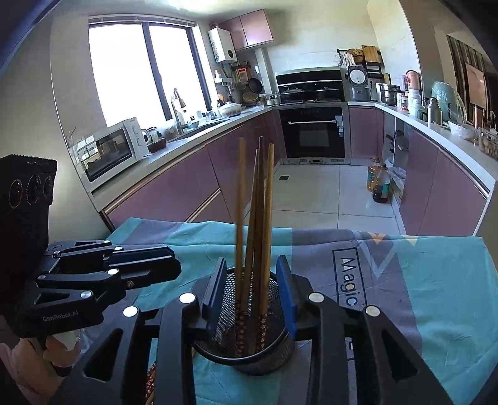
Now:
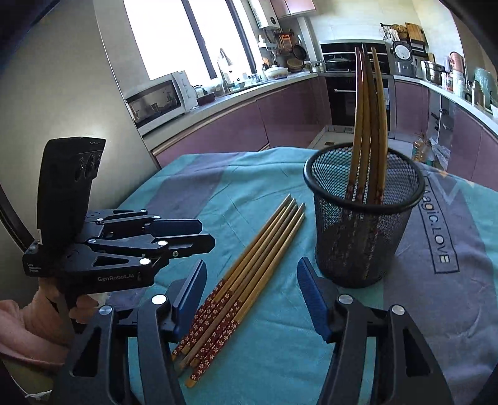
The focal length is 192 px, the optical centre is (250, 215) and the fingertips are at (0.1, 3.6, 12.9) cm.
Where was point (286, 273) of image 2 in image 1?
[202, 359]
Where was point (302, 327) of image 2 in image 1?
[221, 402]
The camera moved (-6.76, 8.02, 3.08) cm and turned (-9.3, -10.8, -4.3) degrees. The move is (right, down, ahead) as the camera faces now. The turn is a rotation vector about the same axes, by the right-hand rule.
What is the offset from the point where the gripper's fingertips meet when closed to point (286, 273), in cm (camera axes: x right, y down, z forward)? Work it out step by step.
Match in image 1: (202, 359)
Lens distortion: too large to triangulate
Depth ≈ 17.4 cm
Right of the camera ≈ 3.4 cm
Down from the camera ≈ 5.5 cm
From the fingertips = (right, down, depth) - fingertips = (3.4, 5.5, 17.4) - (0.1, 3.6, 12.9) = (3.3, 1.9, 4.5) cm
Between the fingers? no
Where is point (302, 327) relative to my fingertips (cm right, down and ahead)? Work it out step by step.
Match in image 1: (221, 402)
Lens distortion: too large to triangulate
Depth ≈ 13.2 cm
Right of the camera ≈ 4.1 cm
Down from the camera ≈ 9.0 cm
From the fingertips = (right, down, depth) - fingertips = (4.1, 9.0, 13.2) - (0.1, 3.6, 12.9) = (4.0, 5.4, 0.3) cm
Between the fingers? no
